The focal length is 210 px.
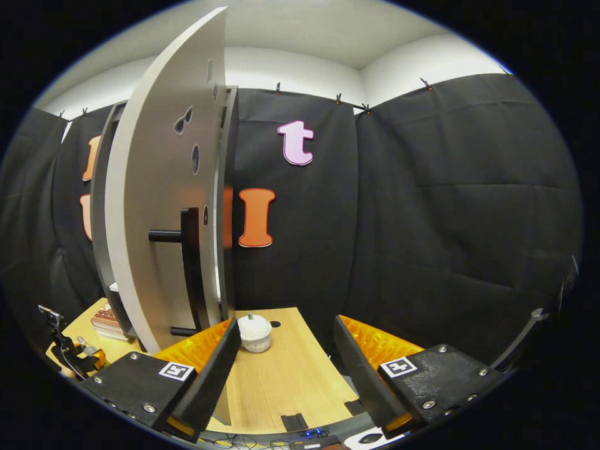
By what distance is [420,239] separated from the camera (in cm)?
27.7

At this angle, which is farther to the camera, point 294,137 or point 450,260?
point 294,137

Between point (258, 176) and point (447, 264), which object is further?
point (258, 176)

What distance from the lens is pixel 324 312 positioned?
404mm

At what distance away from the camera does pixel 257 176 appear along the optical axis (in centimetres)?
32.6

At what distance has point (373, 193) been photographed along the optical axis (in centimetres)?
36.9

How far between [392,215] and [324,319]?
0.291m

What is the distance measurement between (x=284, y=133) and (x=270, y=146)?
4.1cm

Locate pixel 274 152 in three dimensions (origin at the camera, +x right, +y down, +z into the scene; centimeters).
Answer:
(-4.3, -14.6, 33.0)

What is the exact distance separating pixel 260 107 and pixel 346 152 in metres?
0.196

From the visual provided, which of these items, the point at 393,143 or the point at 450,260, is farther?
the point at 393,143

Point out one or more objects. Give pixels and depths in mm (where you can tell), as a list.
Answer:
- small white jar (254, 333): 199 mm
- door (157, 206)
- table (282, 381): 159 mm

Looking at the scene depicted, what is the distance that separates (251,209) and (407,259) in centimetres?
28.1

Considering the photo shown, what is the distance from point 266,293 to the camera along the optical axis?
360 mm

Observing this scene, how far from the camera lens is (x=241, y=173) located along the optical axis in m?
0.316

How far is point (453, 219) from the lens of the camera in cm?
22.3

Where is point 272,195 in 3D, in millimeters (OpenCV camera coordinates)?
(-46, -57, 339)

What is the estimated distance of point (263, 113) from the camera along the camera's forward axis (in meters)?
0.316
